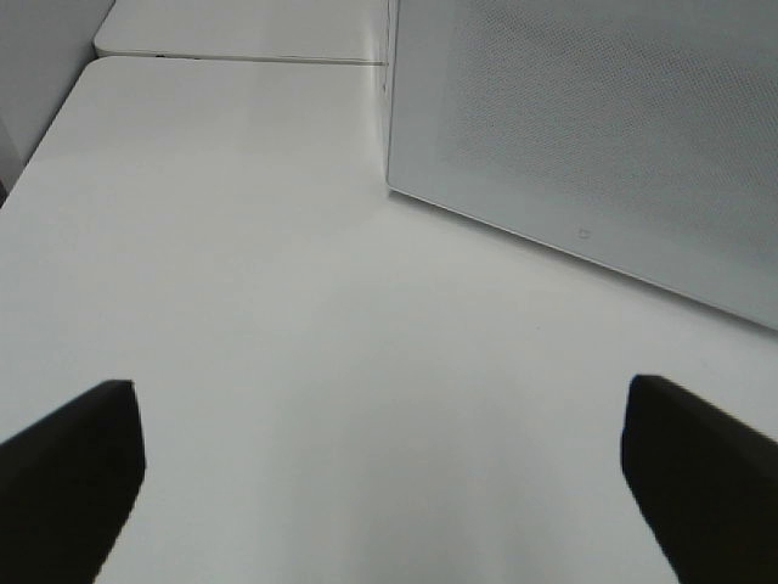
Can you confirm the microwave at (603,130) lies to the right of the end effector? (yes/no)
yes
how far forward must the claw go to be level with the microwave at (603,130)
0.275 m
